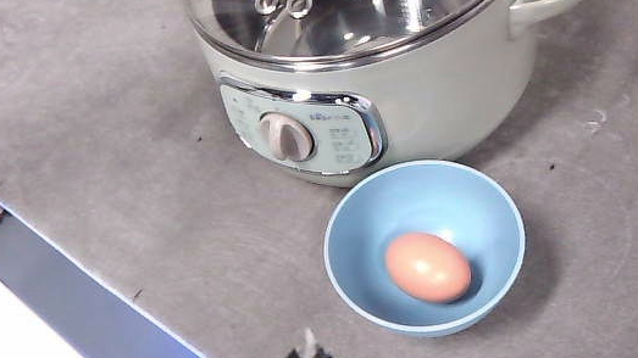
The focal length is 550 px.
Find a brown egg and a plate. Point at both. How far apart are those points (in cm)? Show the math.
Brown egg: pixel (428, 268), depth: about 34.6 cm
Plate: pixel (355, 251), depth: about 37.5 cm
Difference across the image: about 4.5 cm
Depth difference = 37.5 - 34.6 = 2.9 cm
Total distance = sqrt(difference across the image^2 + depth difference^2) = sqrt(4.5^2 + 2.9^2) = 5.4 cm
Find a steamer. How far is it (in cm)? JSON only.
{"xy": [398, 80], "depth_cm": 31.9}
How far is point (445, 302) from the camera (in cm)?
35.5
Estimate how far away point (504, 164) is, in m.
0.410
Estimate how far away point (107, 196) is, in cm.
49.6
